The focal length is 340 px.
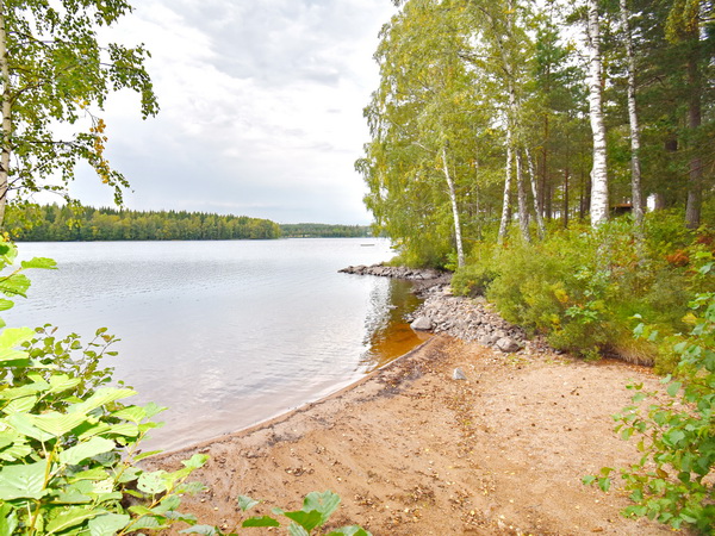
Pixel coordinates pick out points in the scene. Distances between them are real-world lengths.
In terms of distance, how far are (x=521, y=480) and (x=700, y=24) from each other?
14.9m

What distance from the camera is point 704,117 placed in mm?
21547

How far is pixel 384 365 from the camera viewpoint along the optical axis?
30.4 feet

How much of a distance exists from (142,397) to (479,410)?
24.3 feet

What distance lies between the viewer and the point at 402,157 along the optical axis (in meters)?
18.2

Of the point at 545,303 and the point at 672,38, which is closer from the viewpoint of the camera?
the point at 545,303

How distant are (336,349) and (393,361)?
264 cm

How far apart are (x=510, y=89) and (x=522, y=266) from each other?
295 inches

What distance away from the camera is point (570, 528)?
11.1ft

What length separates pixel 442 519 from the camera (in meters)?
3.69

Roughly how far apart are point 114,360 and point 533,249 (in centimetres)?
1283

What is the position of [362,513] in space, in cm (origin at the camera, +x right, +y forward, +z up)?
(6, 383, -274)

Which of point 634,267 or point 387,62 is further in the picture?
point 387,62

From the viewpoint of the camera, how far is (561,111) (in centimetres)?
2070

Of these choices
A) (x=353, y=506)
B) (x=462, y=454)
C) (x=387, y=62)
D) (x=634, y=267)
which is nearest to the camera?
(x=353, y=506)

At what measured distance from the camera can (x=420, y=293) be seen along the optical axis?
20234mm

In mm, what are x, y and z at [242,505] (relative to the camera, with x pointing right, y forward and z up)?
(-314, 938, -648)

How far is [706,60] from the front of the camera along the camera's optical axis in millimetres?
10961

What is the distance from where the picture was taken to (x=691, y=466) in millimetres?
1973

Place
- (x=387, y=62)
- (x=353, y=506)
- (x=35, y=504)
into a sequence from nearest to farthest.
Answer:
1. (x=35, y=504)
2. (x=353, y=506)
3. (x=387, y=62)

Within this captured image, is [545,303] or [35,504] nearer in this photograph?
[35,504]

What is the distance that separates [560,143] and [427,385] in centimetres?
1928

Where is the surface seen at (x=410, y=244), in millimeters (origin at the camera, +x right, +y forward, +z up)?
(3501, 22703, 1534)
